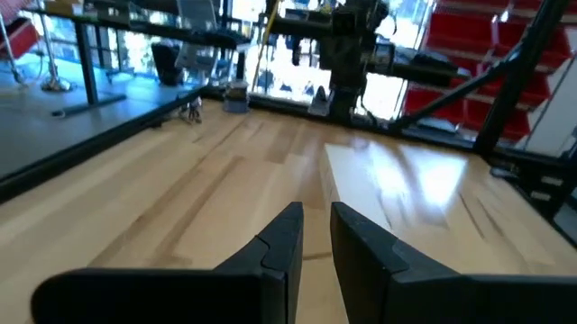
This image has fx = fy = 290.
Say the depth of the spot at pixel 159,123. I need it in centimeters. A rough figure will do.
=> 60 centimeters
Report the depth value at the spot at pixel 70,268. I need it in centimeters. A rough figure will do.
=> 29 centimeters
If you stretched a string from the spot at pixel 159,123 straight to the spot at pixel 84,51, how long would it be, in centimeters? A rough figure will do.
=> 272 centimeters
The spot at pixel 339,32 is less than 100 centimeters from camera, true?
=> yes
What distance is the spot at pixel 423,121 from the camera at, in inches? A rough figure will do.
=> 35 inches
